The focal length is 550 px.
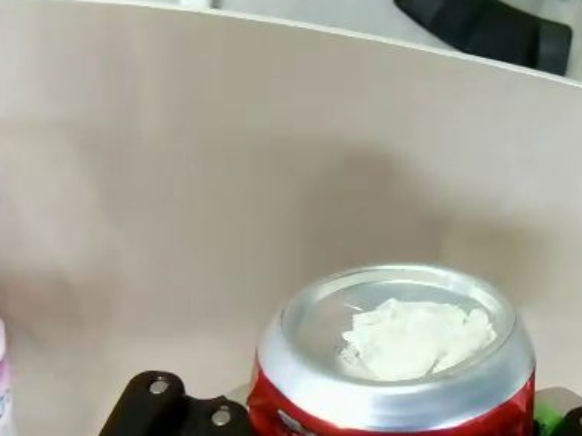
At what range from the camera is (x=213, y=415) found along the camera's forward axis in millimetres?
107

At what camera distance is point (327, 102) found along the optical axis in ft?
0.479

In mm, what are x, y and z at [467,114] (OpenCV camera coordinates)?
(50, -30, 150)

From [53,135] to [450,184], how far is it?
11.5 cm

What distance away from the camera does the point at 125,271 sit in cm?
15.9

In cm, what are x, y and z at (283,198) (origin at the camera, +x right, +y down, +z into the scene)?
(-0.2, -0.6, 15.5)

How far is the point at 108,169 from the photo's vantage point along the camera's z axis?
0.146 metres

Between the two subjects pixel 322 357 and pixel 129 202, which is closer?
pixel 322 357

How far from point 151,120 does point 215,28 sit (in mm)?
30

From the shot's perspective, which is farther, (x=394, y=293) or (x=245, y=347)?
(x=245, y=347)

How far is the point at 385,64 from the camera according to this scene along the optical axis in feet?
0.467

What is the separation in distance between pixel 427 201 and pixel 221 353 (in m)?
0.082

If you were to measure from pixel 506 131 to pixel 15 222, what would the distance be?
149mm

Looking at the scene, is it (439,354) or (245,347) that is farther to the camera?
(245,347)

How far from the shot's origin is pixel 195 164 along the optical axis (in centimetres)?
15.0

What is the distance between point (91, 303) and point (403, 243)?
9.8cm

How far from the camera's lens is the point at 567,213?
0.539 feet

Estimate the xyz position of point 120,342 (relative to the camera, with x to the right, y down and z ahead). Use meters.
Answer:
(-0.055, 0.040, 0.170)

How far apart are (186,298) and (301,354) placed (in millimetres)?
70

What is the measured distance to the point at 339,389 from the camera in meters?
0.093

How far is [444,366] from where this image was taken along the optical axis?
0.099 metres
